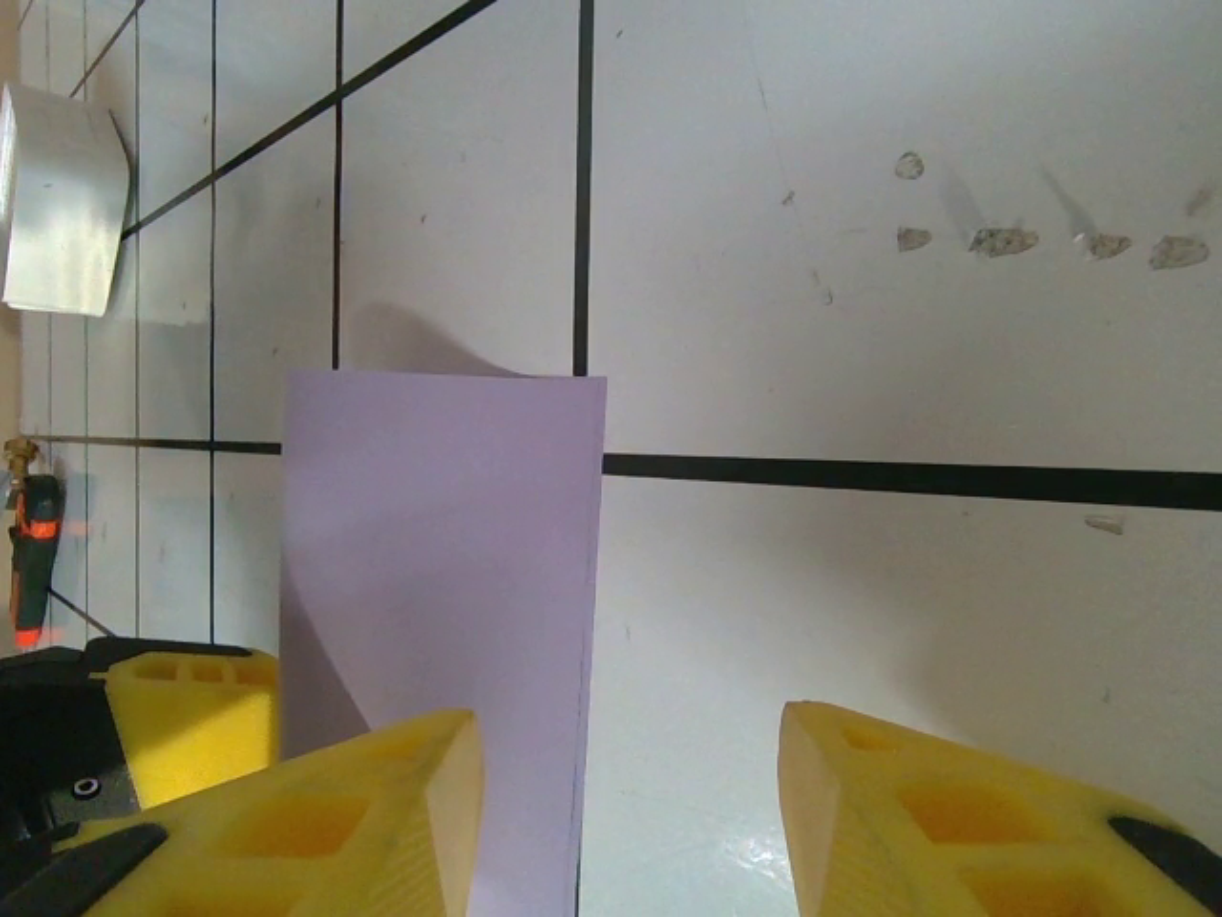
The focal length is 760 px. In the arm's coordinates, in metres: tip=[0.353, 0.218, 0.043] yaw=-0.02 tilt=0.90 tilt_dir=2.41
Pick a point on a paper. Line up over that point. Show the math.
Paper: at (443, 491)
Spot straight below the gripper: (768, 699)
Offset right in the picture ≈ -0.084 m
Offset up in the picture ≈ 0.035 m
Picture right, in the arm's axes = (cos(yaw), sin(yaw)) = (cos(-0.02), sin(-0.02)) = (1.000, -0.020)
Picture up, in the arm's axes = (-sin(yaw), cos(yaw)) = (0.020, 1.000)
Move = offset right × picture right + offset up × picture up = -0.084 × (1.000, -0.020) + 0.035 × (0.020, 1.000) = (-0.083, 0.037) m
New position = tip + move = (0.353, 0.218) + (-0.083, 0.037) = (0.270, 0.255) m
Distance to move = √((-0.083)² + 0.037²) = 0.091 m
Lined up to begin with (within 0.02 m)? 0.091 ≥ 0.02, so no
